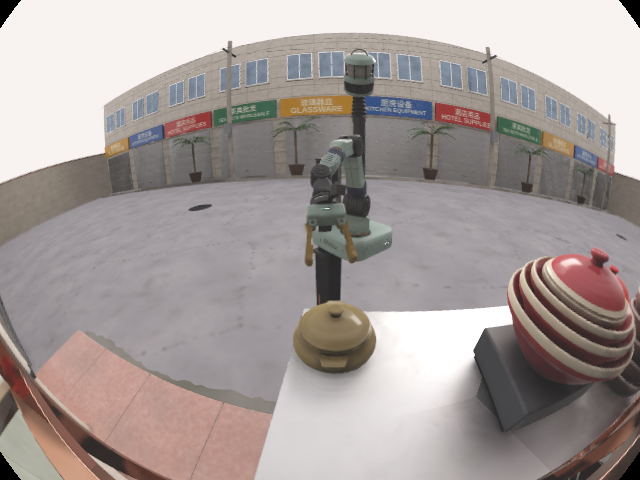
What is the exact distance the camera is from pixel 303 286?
7.383ft

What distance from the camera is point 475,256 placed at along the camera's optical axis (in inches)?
105.79

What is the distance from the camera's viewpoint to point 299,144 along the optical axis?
400.88 inches

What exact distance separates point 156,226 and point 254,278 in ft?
11.421

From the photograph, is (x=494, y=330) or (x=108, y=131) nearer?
(x=494, y=330)

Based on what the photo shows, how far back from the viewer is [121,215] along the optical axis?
5.489 metres

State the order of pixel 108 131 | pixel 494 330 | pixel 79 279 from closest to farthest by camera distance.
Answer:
pixel 494 330 → pixel 79 279 → pixel 108 131

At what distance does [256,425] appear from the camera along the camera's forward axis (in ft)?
2.941

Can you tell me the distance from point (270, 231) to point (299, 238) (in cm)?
59.3

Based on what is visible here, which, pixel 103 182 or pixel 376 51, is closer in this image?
pixel 376 51

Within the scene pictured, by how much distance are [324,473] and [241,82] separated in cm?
1275.3

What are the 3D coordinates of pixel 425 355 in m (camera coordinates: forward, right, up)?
(0.432, 0.234, -0.256)

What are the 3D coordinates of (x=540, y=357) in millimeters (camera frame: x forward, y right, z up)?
(195, 322, -172)

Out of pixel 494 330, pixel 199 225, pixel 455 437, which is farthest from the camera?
pixel 199 225

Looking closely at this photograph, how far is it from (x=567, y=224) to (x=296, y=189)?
346.77 inches

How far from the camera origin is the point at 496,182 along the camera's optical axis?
9.433 meters

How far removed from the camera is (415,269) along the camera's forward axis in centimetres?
247.8

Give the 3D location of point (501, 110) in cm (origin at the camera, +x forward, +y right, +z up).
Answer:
(793.0, 930.9, 664.2)

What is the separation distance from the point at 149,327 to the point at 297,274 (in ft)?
5.291

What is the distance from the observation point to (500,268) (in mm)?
2344

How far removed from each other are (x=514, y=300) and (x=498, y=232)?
4.482m

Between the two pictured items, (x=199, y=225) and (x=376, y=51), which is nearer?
(x=199, y=225)

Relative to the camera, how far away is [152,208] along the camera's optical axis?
19.410 ft
